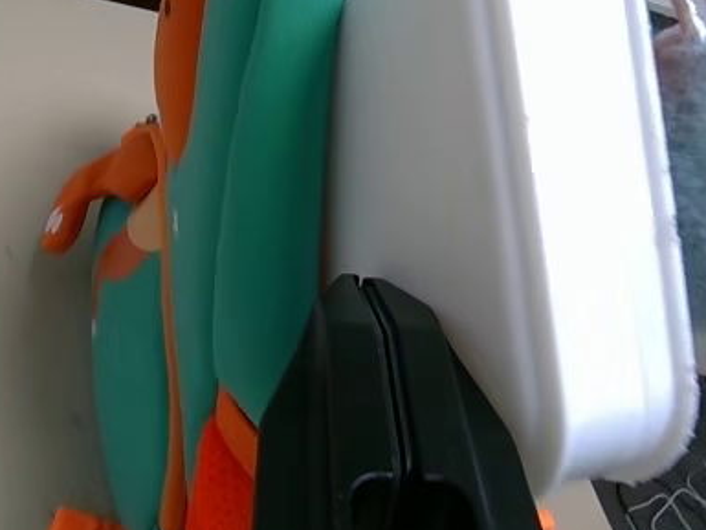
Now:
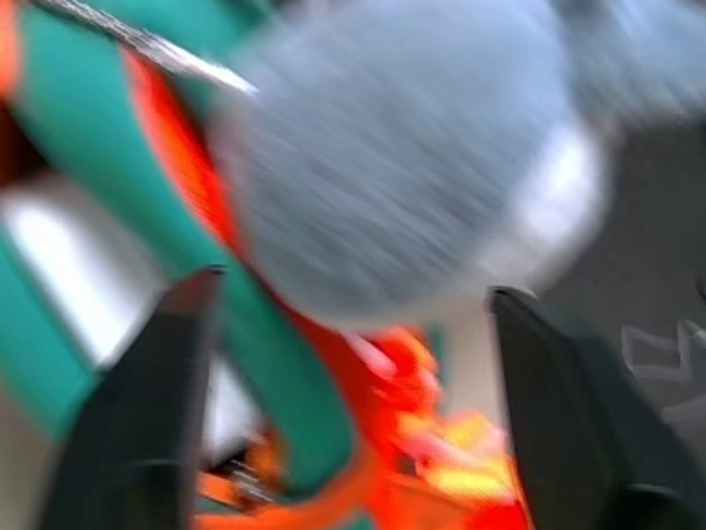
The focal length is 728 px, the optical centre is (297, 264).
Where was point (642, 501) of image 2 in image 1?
on the gripper
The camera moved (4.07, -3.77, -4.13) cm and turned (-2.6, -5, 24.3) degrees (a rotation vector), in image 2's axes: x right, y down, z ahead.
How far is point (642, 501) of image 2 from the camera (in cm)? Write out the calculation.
Same point in image 1: it moves with the camera, so can't triangulate
Estimated depth ≈ 8.1 cm
